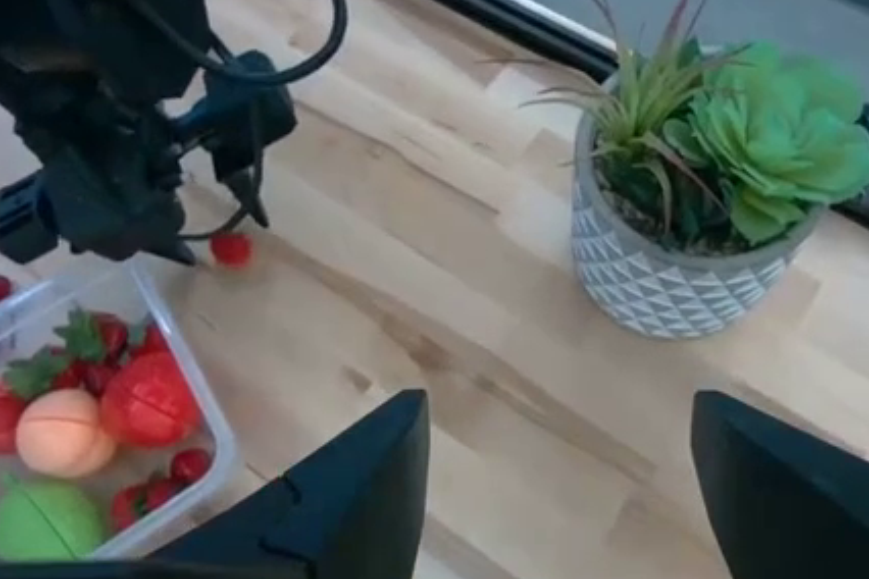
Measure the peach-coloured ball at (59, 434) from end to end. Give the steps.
True span ~ 4.9 cm
Endpoints: (45, 397), (76, 476)
Span in pixels = sqrt((76 - 45)**2 + (476 - 397)**2) = 85 px
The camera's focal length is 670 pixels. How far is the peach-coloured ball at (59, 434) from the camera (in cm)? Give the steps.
Depth = focal length * true span / span in pixels = 670 * 4.9 / 85 = 38.6 cm
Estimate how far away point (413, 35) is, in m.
0.524
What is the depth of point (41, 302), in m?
0.392
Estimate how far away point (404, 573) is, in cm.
8.8
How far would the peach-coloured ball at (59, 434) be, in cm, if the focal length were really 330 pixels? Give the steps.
Depth = focal length * true span / span in pixels = 330 * 4.9 / 85 = 19.0 cm
